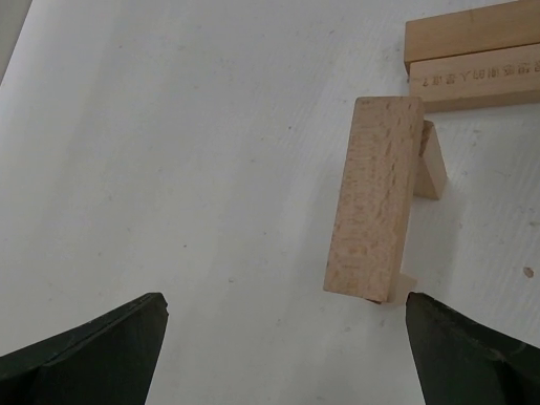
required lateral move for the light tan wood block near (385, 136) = Right
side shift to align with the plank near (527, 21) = 4.8 inches to the right
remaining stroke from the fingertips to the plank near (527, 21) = 5.4 inches
